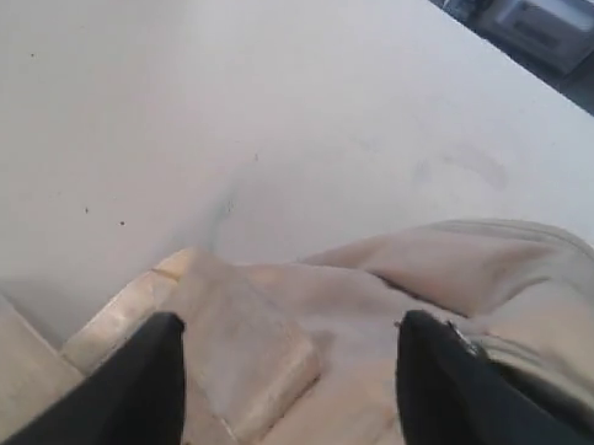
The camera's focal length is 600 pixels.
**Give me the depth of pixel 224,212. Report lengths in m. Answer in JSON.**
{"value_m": 0.396}

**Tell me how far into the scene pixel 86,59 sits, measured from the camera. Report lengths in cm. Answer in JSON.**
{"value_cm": 41.7}

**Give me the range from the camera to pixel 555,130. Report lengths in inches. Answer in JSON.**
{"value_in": 21.3}

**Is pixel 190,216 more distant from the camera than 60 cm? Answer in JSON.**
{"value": false}

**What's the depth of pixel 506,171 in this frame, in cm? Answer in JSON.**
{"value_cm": 49.8}

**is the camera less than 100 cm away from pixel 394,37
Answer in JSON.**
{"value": true}

